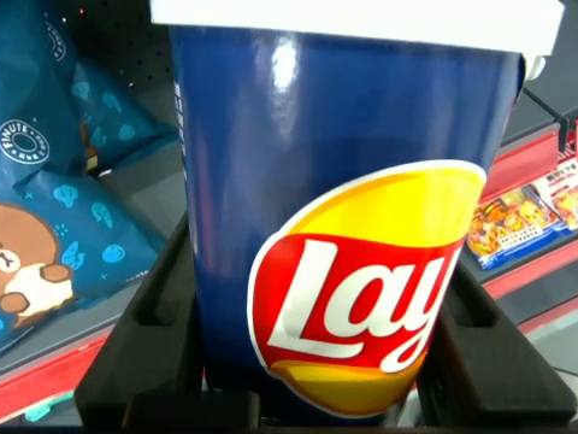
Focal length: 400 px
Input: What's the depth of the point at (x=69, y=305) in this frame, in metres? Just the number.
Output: 0.316
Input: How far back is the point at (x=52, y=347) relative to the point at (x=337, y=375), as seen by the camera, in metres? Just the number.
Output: 0.260
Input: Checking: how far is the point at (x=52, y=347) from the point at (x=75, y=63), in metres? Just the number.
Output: 0.256
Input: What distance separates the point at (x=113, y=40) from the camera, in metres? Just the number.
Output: 0.419
